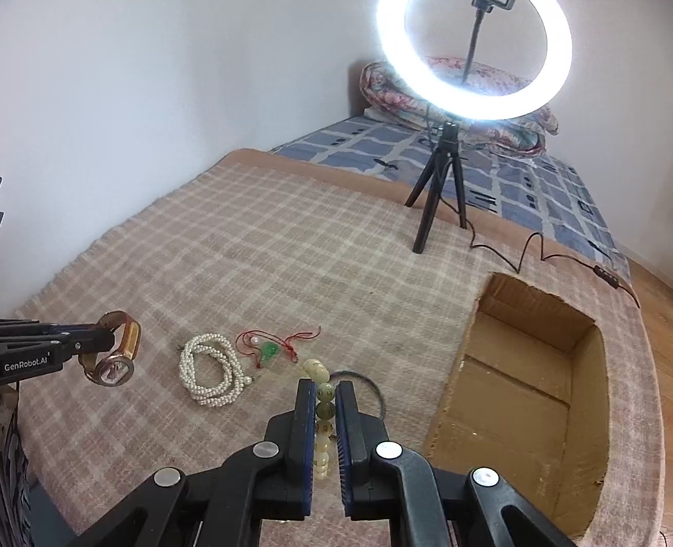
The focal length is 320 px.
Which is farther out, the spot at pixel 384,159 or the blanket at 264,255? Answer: That's the spot at pixel 384,159.
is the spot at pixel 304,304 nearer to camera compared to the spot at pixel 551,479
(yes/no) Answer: No
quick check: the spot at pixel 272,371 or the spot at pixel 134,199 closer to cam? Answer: It's the spot at pixel 272,371.
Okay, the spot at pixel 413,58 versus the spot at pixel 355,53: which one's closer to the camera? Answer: Going with the spot at pixel 413,58.
